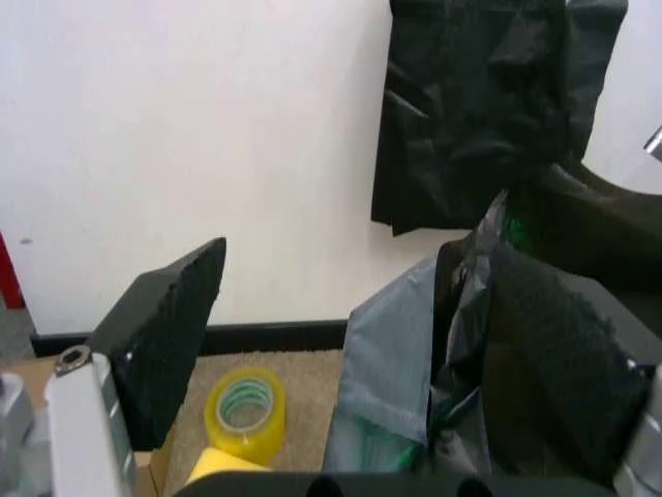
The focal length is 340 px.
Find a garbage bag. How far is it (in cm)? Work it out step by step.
Position in the image: (492, 87)
Edge pixels: (382, 117), (593, 117)
Size in the image = 593 - 382 = 211 px
Actual size ≈ 29.8 cm
Depth = focal length × actual size / size in the image = 340 × 29.8 / 211 = 48.0 cm
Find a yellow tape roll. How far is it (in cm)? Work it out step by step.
Position in the image: (256, 442)
Edge pixels: (204, 416), (284, 416)
Size in the image = 284 - 204 = 80 px
Actual size ≈ 12.1 cm
Depth = focal length × actual size / size in the image = 340 × 12.1 / 80 = 51.4 cm
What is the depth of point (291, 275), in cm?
61.3
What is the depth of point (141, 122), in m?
0.50
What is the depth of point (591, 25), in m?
0.43
